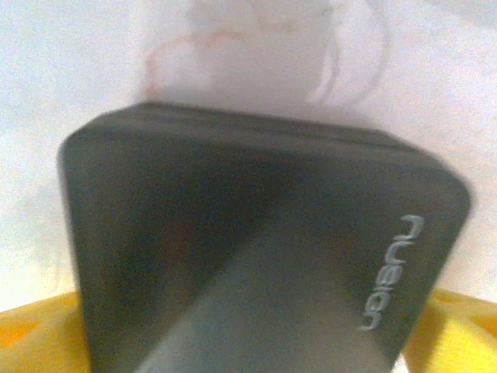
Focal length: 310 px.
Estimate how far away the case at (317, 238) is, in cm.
6.5
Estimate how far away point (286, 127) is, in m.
0.068
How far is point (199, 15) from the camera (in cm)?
6.5
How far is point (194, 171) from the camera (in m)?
0.056
